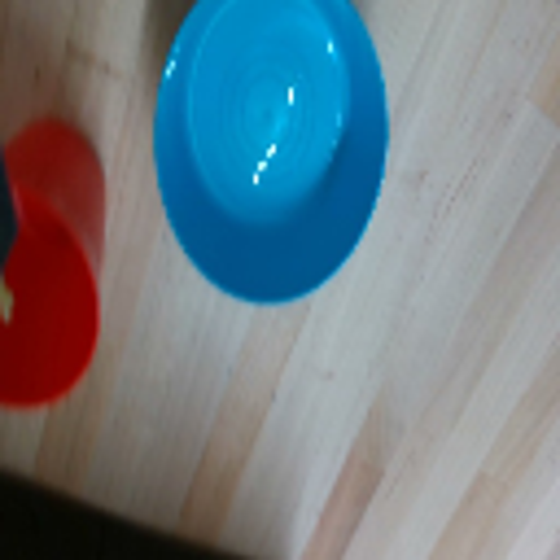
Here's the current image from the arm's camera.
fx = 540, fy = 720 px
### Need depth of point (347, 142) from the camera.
37 centimetres, roughly.

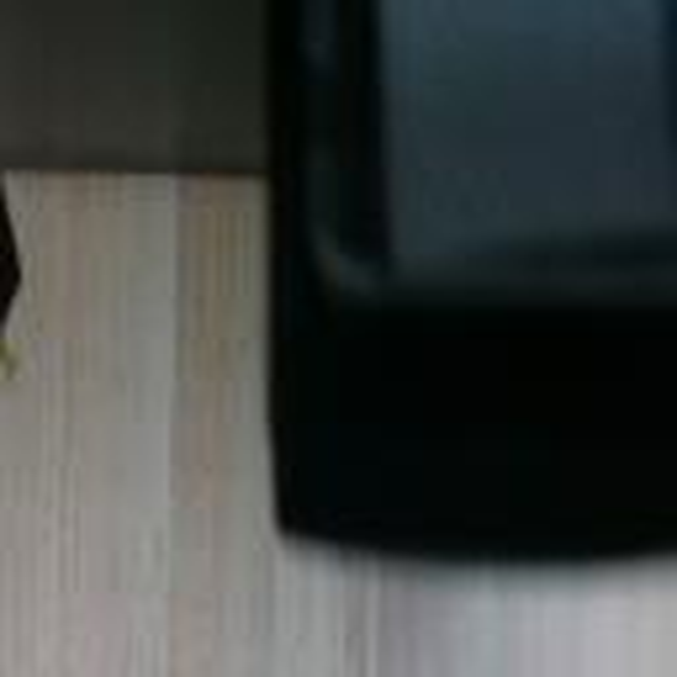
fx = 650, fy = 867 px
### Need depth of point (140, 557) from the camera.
18 centimetres, roughly.

